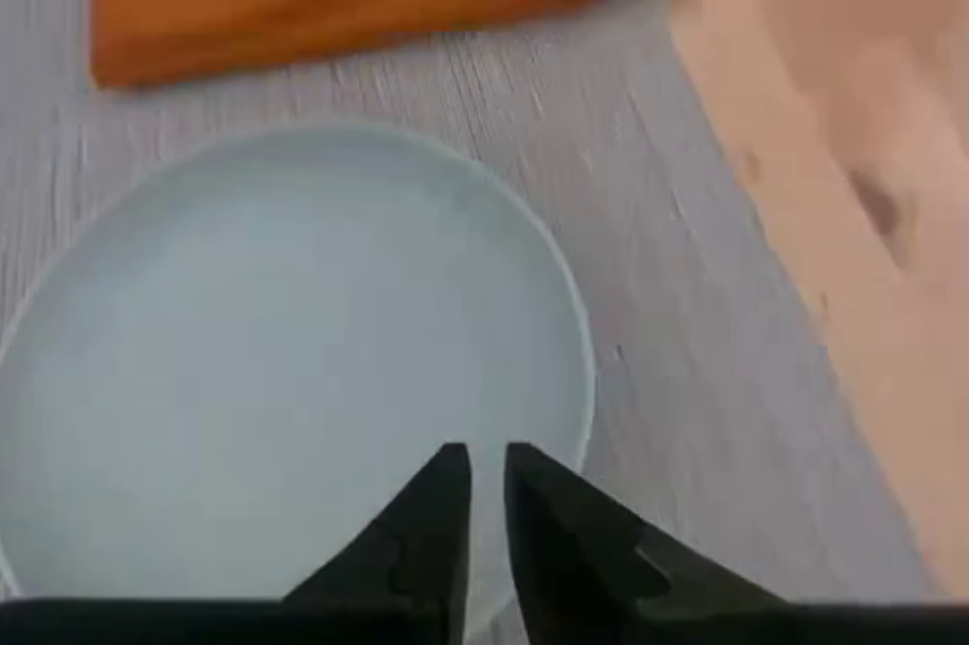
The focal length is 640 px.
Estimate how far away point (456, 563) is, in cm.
6.7
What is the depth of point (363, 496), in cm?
20.7
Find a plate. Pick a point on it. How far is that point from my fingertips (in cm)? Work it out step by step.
Where the fingertips would meet: at (483, 465), depth ≈ 10.9 cm
Plate: at (305, 316), depth ≈ 23.3 cm
Ahead = object depth - fingertip depth = 23.3 - 10.9 = 12.4 cm
Right of the fingertips ≈ -5.3 cm
Down from the fingertips ≈ -3.3 cm
Distance = sqrt(ahead^2 + right^2 + down^2) = sqrt(12.4^2 + (-5.3)^2 + (-3.3)^2) = 13.9 cm
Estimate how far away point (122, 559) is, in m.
0.211
